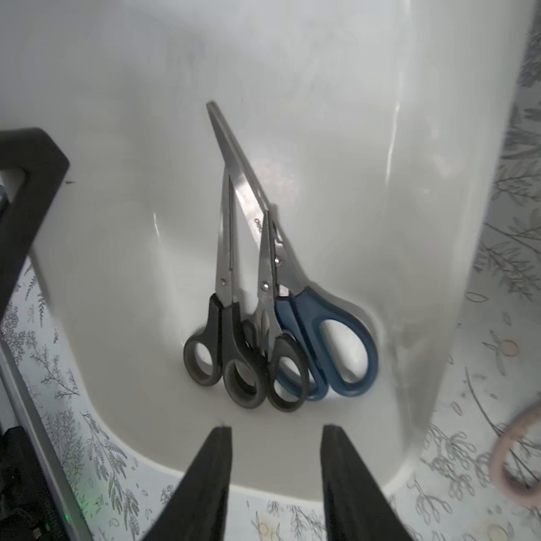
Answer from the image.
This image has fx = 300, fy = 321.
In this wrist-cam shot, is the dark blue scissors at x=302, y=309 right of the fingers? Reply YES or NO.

YES

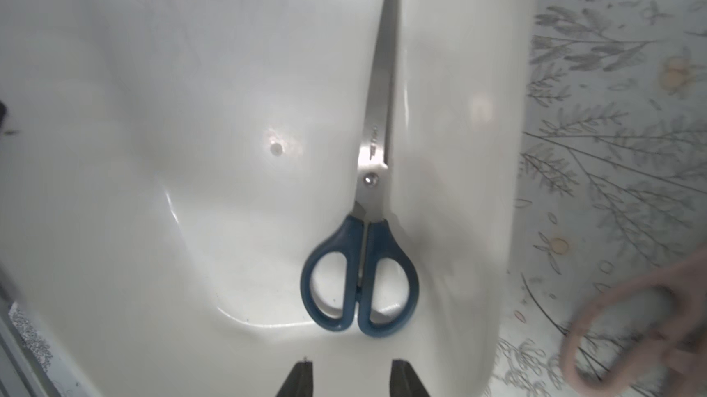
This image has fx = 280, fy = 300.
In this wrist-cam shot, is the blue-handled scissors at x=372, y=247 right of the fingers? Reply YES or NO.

YES

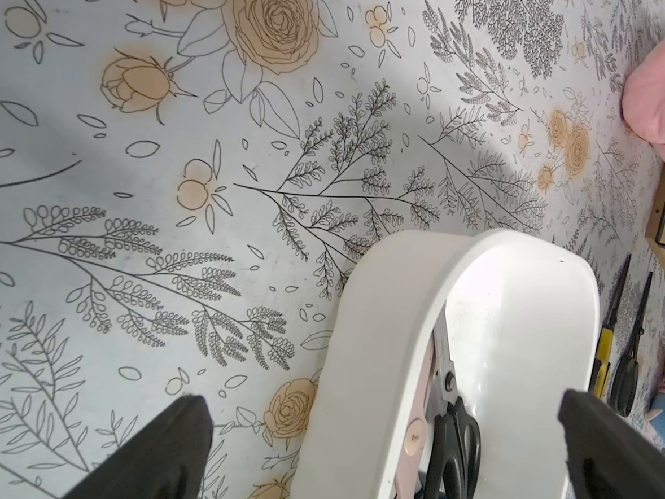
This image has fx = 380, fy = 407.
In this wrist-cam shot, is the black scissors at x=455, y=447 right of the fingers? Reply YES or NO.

YES

